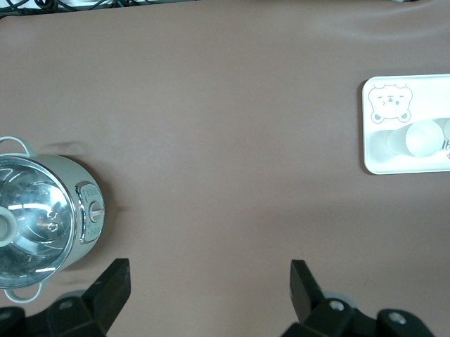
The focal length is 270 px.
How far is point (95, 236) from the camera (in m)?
0.555
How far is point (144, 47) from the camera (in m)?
0.611
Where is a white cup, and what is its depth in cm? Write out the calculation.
Pixel: (420, 138)
Endpoints: (415, 123), (415, 156)
Apparent span = 156 - 123 = 33 px
Physical span ≈ 6.7 cm
Distance from the camera = focal length × physical span / apparent span = 270 × 6.7 / 33 = 54.8 cm
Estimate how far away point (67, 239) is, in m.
0.547
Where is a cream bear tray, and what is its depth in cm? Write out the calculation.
Pixel: (405, 108)
Endpoints: (405, 76), (408, 172)
Apparent span = √((408 - 405)² + (172 - 76)²) = 96 px
Physical span ≈ 22.0 cm
Distance from the camera = focal length × physical span / apparent span = 270 × 22.0 / 96 = 61.9 cm
